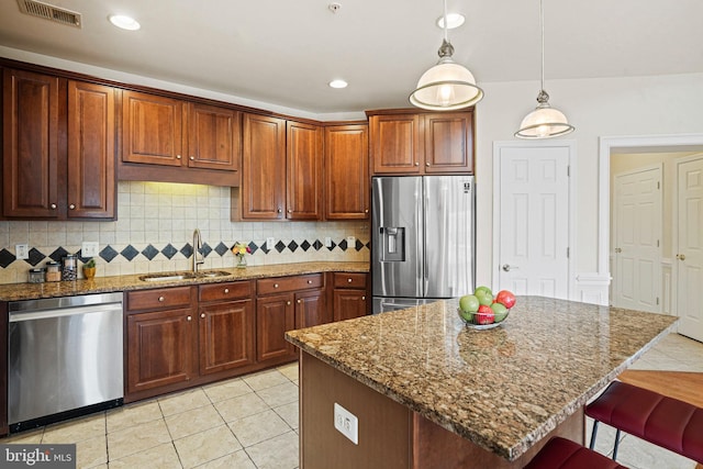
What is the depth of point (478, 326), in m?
1.58
